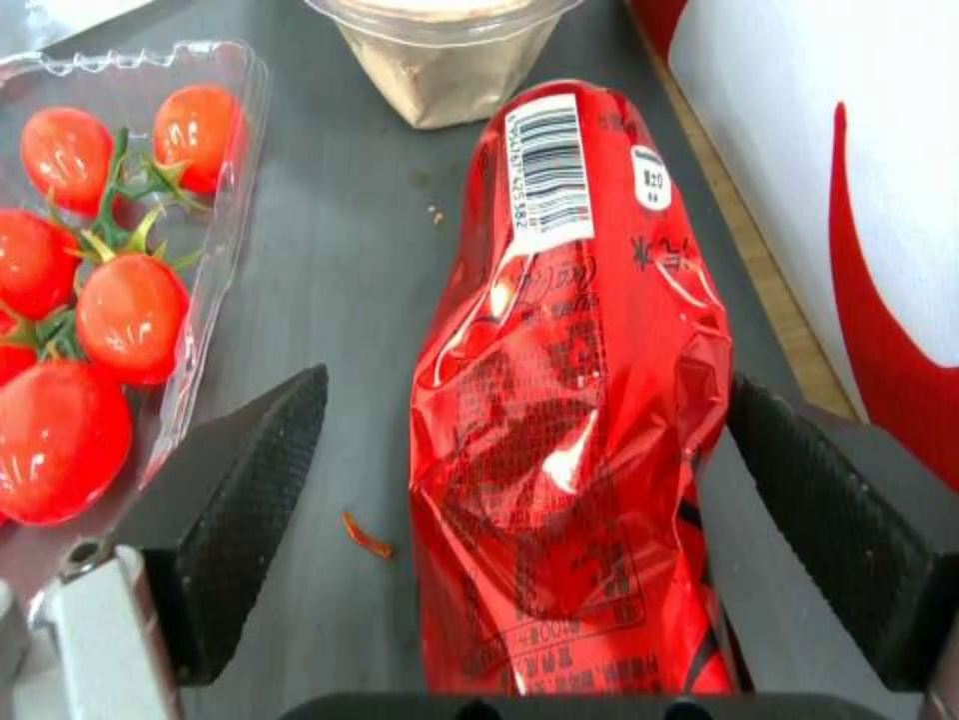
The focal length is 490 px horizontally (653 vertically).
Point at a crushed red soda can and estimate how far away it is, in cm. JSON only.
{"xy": [574, 368], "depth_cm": 9.6}
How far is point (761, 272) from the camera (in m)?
0.166
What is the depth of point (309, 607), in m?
0.124
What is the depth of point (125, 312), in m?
0.125
